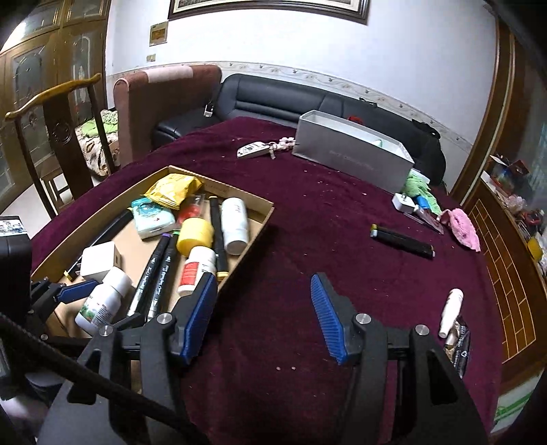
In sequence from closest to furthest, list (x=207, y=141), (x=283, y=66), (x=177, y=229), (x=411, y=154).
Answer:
(x=177, y=229) < (x=207, y=141) < (x=411, y=154) < (x=283, y=66)

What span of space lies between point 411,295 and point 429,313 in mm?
44

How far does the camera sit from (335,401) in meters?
0.14

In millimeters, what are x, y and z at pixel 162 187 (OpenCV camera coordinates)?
(-139, -53, 265)

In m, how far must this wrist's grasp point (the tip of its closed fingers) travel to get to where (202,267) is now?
0.09

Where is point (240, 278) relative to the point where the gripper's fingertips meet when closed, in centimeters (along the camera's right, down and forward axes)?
(-2.7, 2.4, 10.8)

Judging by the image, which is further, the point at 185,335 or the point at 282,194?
the point at 282,194

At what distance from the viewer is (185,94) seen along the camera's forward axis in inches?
49.19

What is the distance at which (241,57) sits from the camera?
136.6 cm

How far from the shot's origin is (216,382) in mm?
149

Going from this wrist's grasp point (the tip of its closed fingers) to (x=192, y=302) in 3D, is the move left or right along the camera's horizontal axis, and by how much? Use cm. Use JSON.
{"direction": "left", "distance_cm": 3.2}

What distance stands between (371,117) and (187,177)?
1.39 m

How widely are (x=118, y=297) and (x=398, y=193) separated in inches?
21.85

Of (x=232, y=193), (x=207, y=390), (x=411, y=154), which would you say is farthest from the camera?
(x=411, y=154)

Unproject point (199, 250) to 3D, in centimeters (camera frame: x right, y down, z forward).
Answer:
(-6.7, 2.6, 21.4)

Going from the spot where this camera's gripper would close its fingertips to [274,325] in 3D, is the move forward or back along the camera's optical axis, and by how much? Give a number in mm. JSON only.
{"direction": "forward", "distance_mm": 71}

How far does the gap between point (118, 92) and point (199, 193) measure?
1196 mm

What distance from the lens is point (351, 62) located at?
110.9 cm

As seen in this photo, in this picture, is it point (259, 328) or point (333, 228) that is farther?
point (333, 228)

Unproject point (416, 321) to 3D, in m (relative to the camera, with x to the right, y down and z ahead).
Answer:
(0.211, 0.131, 0.209)

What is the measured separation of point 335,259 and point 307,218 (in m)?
0.09

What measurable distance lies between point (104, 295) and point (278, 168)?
1.270 feet

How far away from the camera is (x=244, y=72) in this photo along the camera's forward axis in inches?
56.80

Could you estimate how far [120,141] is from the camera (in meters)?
1.10

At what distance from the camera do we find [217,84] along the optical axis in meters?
1.48

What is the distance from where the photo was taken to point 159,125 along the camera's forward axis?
1159mm
